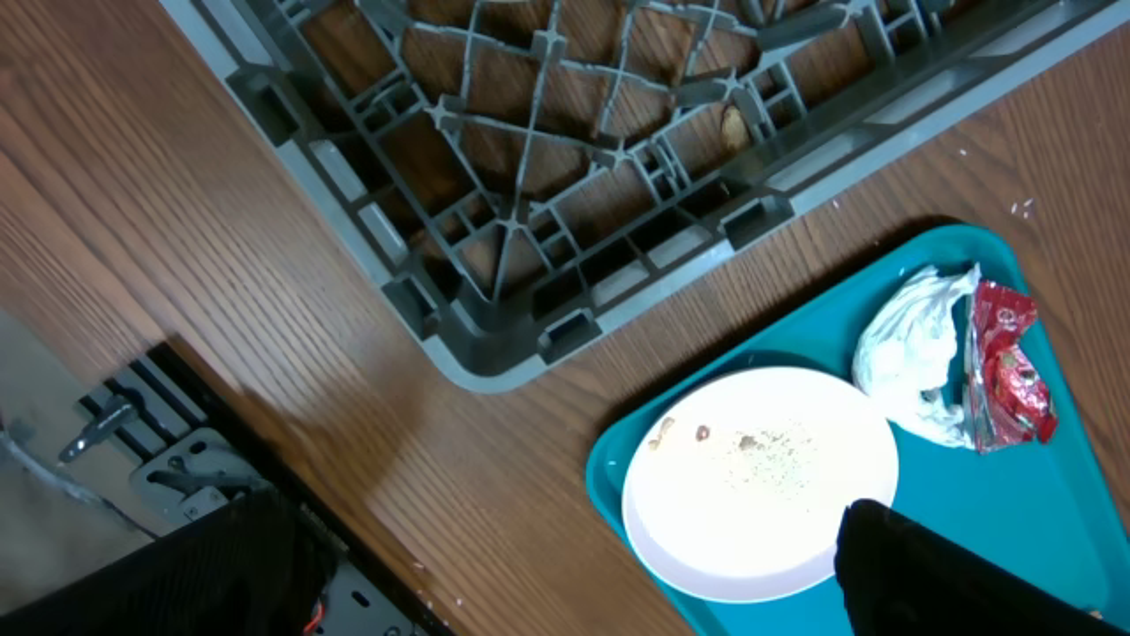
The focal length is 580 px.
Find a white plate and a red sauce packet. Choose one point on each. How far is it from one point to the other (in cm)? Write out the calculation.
White plate: at (735, 504), depth ≈ 40.2 cm
Red sauce packet: at (1010, 414), depth ≈ 37.7 cm
Difference across the image ≈ 18.8 cm
Depth difference = 40.2 − 37.7 = 2.5 cm
Total distance = √(difference across the image² + depth difference²) = √(18.8² + 2.5²) = 19.0 cm
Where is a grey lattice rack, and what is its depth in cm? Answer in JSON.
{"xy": [950, 60], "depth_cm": 26.6}
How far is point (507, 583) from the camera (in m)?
0.423
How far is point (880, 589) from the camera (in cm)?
8.4
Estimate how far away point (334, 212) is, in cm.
22.9
